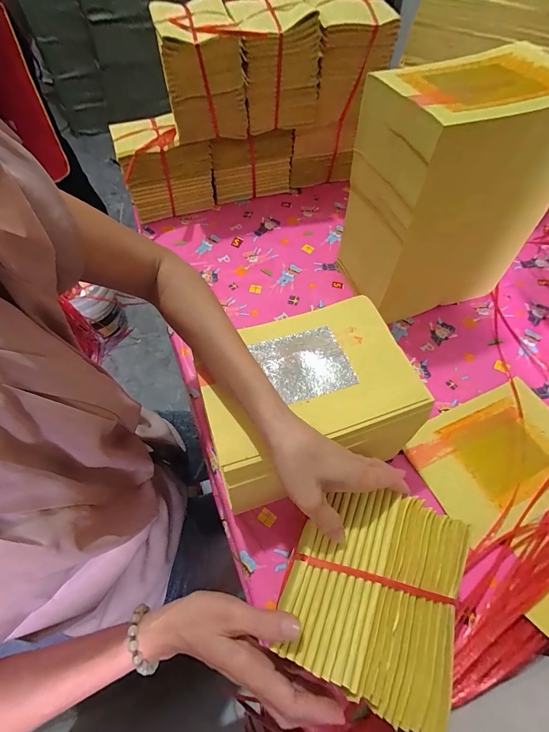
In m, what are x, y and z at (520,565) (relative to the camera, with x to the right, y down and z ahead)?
(0.288, 0.236, 0.387)

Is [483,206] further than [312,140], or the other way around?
[312,140]

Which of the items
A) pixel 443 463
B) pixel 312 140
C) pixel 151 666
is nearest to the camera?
pixel 151 666

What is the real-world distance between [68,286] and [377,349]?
1.052 feet

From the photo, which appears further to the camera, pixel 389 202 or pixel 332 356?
pixel 389 202

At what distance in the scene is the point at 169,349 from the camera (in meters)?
1.421

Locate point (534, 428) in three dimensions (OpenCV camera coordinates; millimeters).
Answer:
(365, 92, 483)

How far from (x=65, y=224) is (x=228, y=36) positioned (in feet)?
1.448

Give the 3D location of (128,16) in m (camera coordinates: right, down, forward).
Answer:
(-0.662, -1.555, 1.572)

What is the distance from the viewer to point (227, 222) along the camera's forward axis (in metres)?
0.707

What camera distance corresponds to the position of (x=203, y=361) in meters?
0.343

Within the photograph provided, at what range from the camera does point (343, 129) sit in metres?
0.690

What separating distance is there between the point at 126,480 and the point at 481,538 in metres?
0.431

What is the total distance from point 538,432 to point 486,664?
30.1 centimetres

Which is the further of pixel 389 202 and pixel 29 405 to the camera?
pixel 389 202

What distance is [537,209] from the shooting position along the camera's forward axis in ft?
1.531

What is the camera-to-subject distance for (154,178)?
63.2 cm

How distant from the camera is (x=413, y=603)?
0.271 m

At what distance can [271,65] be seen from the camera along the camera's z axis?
1.827 feet

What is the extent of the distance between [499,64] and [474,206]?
0.164m

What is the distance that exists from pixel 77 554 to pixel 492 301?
27.11 inches

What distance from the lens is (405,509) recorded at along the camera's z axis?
310 mm

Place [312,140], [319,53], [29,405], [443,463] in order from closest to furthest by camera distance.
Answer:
[29,405]
[443,463]
[319,53]
[312,140]
